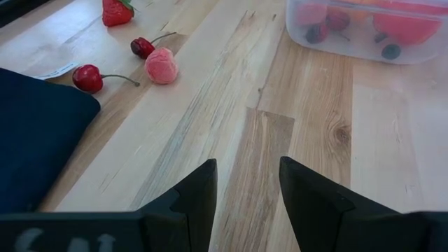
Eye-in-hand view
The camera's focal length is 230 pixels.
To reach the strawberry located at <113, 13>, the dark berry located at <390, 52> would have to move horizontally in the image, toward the left.
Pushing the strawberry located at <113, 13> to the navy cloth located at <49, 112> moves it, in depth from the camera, closer
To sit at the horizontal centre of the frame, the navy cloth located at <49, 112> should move right.
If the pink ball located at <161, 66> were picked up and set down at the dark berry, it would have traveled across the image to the right.
